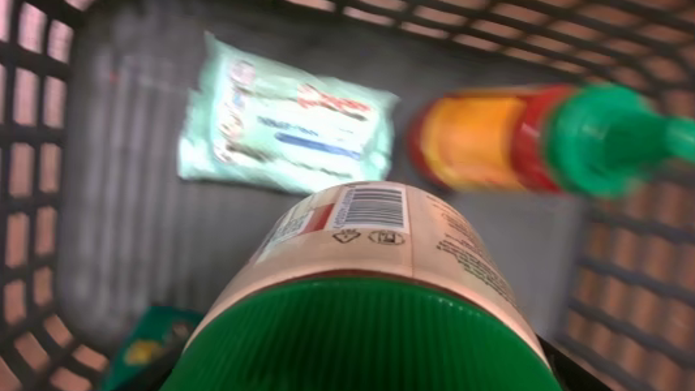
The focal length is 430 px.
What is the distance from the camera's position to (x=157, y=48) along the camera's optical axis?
25.5 centimetres

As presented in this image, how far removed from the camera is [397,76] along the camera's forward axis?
281mm

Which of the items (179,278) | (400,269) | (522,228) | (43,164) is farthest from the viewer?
(522,228)

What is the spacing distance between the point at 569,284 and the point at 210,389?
12.81 inches

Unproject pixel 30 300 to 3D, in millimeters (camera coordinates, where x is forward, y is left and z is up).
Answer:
(228, 169, -56)

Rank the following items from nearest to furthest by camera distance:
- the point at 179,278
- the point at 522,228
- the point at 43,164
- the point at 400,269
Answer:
the point at 400,269 < the point at 43,164 < the point at 179,278 < the point at 522,228

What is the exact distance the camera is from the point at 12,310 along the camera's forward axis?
0.703 ft

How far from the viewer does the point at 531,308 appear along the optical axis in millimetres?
323

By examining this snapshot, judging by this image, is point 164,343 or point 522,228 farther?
point 522,228

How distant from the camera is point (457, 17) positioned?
236 millimetres

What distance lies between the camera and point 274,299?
0.224 feet

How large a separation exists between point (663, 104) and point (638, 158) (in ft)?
0.55

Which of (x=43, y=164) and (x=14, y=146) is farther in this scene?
(x=43, y=164)

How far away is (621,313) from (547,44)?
185 millimetres

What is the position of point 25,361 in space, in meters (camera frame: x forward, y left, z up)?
(0.214, 0.162, -0.084)

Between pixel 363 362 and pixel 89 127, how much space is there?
25.5 centimetres

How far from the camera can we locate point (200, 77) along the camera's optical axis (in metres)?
0.26

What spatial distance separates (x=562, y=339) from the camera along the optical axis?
1.040 feet

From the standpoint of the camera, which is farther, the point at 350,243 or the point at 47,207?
the point at 47,207

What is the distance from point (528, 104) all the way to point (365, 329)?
0.14 metres

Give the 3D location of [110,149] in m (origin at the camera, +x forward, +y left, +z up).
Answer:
(0.257, 0.142, 0.028)

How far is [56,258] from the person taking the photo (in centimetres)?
24.8

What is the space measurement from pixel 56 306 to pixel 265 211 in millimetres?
131
